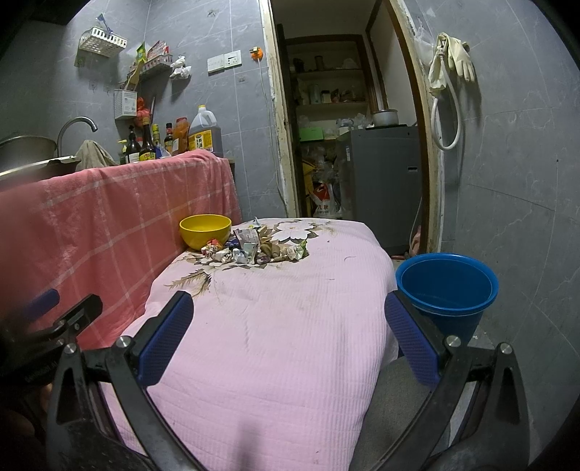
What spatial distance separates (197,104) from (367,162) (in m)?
0.992

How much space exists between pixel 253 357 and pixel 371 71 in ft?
7.938

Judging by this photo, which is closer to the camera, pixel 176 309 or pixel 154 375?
pixel 154 375

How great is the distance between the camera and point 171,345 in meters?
0.078

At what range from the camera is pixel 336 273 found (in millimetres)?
353

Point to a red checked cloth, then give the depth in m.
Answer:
(108,225), 0.303 m

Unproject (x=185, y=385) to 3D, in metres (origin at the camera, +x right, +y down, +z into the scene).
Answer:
(-0.108, 0.167, 0.178)

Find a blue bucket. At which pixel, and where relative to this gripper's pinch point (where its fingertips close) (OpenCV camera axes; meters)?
[447,286], offset (0.462, 0.123, 0.372)

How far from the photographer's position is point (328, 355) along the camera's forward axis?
21.2cm

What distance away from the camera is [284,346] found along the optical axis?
0.755 ft

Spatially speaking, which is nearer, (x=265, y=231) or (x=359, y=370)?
(x=359, y=370)

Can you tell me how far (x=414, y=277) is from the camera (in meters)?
0.524

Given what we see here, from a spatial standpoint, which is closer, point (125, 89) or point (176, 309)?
point (176, 309)

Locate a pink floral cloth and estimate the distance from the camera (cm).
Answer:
(275, 326), 26.3 cm

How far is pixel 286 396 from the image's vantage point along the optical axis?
0.169 m

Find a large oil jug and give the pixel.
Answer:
[204,130]

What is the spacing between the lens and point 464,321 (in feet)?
0.987

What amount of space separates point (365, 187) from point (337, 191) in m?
0.560

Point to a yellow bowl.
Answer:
(205, 230)

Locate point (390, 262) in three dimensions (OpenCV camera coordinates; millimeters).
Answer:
(195, 59, 378)

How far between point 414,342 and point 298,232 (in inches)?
18.48

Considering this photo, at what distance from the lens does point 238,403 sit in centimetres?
16.5
